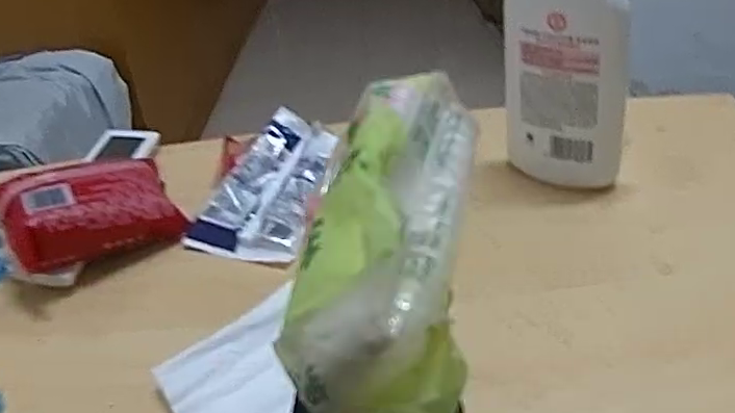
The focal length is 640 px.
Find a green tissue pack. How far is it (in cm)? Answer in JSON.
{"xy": [385, 280], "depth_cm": 9.4}
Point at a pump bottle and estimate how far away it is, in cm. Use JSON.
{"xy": [567, 61], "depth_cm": 35.7}
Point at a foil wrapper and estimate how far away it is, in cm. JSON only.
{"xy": [271, 186], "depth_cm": 40.7}
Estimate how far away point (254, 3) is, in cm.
342.5
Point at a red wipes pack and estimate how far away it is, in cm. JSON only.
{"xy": [83, 217], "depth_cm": 35.7}
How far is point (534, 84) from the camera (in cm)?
37.9
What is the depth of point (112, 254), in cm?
39.9
